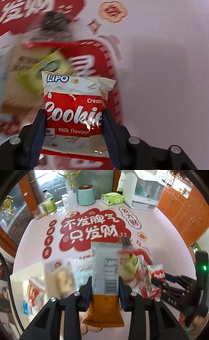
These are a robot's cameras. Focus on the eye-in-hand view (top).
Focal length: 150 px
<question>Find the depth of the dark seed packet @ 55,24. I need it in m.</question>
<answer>Along the camera's viewing axis, the dark seed packet @ 55,24 is 0.213 m out.</answer>
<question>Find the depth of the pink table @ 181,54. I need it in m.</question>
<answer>The distance from the camera to the pink table @ 181,54 comes out to 0.226 m.</answer>
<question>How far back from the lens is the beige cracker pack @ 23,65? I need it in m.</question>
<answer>From the lens, the beige cracker pack @ 23,65 is about 0.183 m away.</answer>
